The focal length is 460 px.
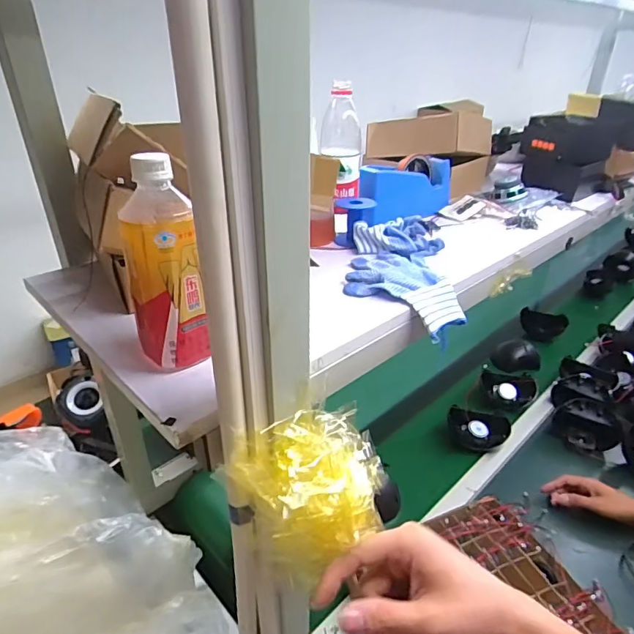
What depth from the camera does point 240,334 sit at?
12.53 inches

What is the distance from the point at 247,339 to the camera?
322 millimetres

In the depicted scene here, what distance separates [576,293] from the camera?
5.600 ft

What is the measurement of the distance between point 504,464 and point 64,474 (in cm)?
84.7

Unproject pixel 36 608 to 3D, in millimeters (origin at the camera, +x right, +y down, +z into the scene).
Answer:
(-377, 391, 620)

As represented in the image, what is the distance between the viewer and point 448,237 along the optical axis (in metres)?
0.75

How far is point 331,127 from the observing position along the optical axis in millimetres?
699

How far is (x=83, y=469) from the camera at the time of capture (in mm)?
816

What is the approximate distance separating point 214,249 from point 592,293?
1746 millimetres

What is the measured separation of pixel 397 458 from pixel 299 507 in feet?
2.44

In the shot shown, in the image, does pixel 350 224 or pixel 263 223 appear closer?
pixel 263 223

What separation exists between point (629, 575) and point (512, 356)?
0.59 metres

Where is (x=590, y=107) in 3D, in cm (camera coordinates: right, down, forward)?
(58.6, -45.0, 98.8)

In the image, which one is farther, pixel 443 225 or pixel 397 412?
pixel 397 412

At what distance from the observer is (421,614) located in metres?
0.28

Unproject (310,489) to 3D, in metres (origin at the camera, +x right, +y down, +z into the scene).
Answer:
(-0.004, 0.117, 0.314)

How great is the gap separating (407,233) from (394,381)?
0.59 meters

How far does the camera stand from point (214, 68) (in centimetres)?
23.8

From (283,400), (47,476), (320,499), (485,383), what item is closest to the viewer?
(320,499)

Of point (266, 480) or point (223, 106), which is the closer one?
point (223, 106)

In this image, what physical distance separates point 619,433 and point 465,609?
34.62 inches

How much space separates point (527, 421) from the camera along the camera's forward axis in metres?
1.02

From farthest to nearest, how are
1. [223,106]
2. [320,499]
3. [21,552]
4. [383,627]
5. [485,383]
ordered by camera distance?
[485,383], [21,552], [320,499], [383,627], [223,106]
